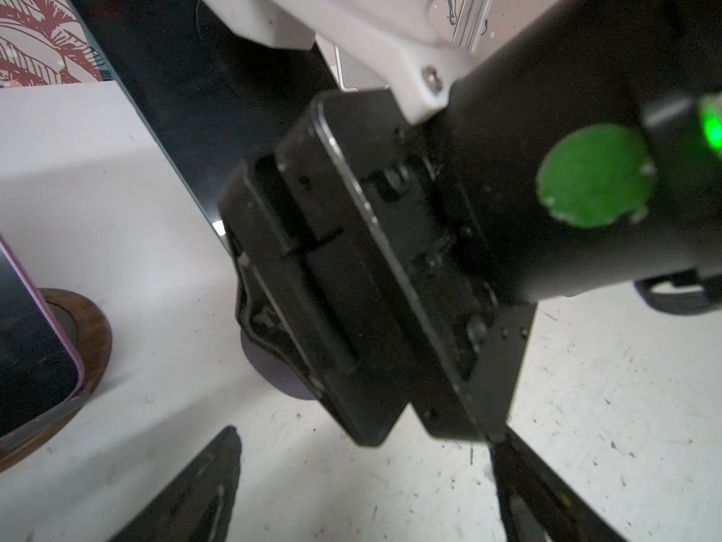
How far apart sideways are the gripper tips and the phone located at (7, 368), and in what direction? 13.1 centimeters left
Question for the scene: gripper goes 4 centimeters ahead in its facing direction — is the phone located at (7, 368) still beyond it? No
